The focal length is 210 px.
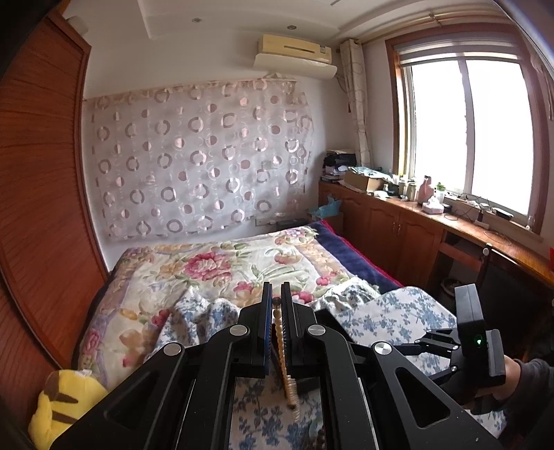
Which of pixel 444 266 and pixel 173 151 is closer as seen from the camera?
pixel 444 266

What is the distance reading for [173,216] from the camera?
73.98 inches

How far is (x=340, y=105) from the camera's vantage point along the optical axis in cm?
207.0

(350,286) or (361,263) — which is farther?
(361,263)

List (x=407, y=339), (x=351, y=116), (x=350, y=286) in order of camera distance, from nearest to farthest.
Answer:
(x=407, y=339), (x=350, y=286), (x=351, y=116)

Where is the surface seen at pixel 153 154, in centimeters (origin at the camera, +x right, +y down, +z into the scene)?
(-112.1, -73.7, 160.5)

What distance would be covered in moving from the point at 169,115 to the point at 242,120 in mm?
696

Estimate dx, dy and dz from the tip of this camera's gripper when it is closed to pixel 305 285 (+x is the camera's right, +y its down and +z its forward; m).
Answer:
(0.136, 0.199, 0.840)

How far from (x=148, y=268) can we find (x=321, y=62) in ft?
7.74

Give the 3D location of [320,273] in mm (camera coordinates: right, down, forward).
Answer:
(224, 196, 1062)

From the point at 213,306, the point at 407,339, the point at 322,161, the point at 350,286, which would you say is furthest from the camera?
the point at 322,161

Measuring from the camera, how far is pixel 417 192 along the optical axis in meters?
1.46

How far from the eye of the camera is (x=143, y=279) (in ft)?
3.08

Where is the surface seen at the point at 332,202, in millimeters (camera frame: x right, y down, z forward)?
(536, -320, 1991)

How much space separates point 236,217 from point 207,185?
442 millimetres

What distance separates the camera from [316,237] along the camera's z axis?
145.2 cm

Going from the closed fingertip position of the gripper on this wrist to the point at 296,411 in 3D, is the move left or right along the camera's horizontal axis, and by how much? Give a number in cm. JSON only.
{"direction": "right", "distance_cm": 2.9}

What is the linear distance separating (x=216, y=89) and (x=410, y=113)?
6.129ft

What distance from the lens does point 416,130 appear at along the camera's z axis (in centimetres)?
153.0

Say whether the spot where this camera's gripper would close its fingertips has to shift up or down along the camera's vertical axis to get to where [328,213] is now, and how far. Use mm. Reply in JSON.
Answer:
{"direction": "up", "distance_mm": 238}

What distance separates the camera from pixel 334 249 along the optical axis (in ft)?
4.27

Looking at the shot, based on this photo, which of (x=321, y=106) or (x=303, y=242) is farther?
(x=321, y=106)

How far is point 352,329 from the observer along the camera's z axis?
0.39m

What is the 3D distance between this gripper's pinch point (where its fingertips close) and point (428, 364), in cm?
38.0

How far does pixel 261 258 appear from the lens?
1226mm

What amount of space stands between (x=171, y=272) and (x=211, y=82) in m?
1.70

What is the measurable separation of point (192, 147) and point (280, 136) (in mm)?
867
